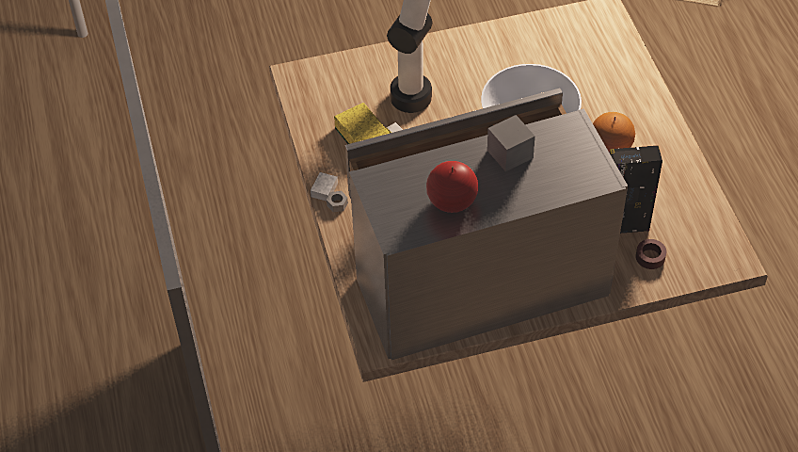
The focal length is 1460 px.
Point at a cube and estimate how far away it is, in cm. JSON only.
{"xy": [510, 143], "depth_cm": 218.9}
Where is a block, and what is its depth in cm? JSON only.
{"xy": [324, 185], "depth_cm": 255.1}
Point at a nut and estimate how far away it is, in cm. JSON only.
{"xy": [337, 197], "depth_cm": 254.8}
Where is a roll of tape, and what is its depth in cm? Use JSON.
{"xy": [652, 247], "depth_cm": 246.7}
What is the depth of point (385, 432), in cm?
323.1
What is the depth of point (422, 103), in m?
2.660
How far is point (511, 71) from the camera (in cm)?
264.8
